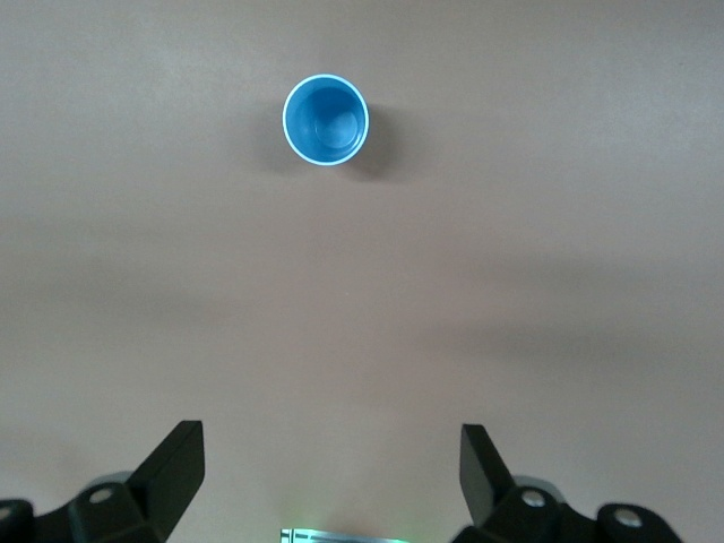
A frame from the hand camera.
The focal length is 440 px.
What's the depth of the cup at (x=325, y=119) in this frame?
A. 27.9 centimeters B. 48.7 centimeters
B
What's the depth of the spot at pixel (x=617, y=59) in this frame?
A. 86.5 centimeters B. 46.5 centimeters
B
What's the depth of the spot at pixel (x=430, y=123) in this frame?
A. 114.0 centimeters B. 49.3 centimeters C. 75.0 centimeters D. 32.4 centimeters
B
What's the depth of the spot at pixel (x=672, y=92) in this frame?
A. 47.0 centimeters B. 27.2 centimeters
A
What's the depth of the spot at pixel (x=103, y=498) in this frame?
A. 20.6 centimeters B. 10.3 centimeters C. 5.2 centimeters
B
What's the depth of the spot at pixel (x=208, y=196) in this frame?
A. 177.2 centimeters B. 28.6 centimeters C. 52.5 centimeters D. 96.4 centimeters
C
